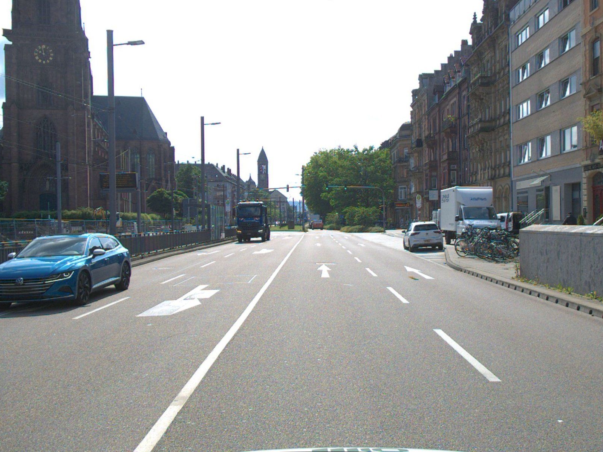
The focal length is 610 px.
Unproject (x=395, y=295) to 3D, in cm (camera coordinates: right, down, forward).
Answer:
(208, 147, 1334)

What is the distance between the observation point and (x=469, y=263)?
21.9 m

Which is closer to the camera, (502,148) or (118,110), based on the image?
(118,110)

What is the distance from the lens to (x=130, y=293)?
1517 centimetres

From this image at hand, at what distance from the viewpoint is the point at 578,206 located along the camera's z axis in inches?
1458

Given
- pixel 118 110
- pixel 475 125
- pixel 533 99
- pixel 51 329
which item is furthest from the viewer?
pixel 475 125

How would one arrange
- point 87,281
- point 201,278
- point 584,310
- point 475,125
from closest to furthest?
point 584,310 < point 87,281 < point 201,278 < point 475,125

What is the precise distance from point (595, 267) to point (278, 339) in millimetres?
6969

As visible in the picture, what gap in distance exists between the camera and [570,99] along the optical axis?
38410mm

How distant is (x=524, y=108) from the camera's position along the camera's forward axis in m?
47.6

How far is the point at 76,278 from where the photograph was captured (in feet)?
44.2

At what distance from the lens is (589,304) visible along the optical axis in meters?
10.9

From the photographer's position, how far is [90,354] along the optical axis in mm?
7916

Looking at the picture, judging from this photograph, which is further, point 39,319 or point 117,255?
point 117,255

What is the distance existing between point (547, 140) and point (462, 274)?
27371mm

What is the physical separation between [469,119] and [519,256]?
5024 centimetres

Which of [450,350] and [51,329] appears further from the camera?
[51,329]

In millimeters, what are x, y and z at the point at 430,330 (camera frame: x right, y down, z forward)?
(1933, 1490, 9034)

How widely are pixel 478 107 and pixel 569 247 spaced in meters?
48.3

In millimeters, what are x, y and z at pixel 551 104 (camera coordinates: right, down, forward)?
(17306, -7983, 41301)

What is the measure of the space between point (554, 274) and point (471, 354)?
7268 millimetres

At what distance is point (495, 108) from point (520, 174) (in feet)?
29.6

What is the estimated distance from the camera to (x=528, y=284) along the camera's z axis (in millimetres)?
14643
